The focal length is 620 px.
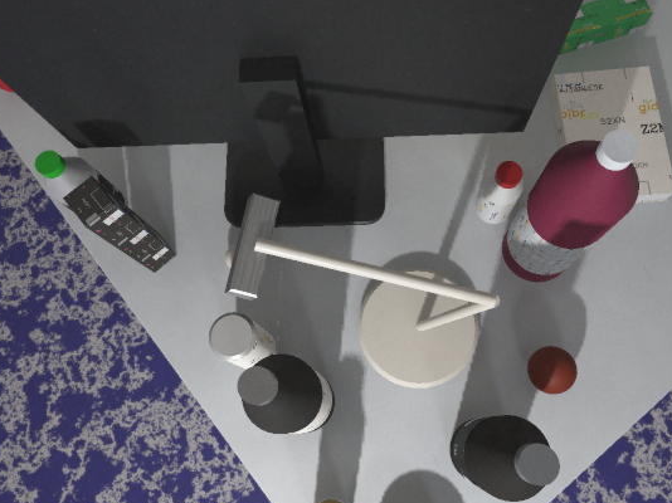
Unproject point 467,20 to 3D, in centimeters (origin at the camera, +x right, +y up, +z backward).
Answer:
(11.6, 20.3, -54.8)

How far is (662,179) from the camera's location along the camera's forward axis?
2.611 ft

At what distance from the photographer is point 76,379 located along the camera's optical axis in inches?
65.90

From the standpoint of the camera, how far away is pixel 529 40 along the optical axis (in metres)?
0.576

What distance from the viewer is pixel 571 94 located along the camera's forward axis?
838mm

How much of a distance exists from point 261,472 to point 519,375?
339mm

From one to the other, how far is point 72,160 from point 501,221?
0.546 m

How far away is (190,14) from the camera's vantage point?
540 mm

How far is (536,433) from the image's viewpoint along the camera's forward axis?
22.12 inches

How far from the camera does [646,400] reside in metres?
0.751

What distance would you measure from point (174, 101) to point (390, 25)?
0.858ft

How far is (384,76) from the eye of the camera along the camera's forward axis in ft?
2.079

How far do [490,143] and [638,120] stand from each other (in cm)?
19.3

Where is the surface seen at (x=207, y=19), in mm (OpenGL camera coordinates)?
(-113, 203, -546)

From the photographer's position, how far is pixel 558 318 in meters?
0.786

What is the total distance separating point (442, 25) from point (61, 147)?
61.2 centimetres

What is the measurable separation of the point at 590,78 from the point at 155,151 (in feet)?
2.015

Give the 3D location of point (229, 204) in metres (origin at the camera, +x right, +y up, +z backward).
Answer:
(-0.145, 0.065, -0.855)
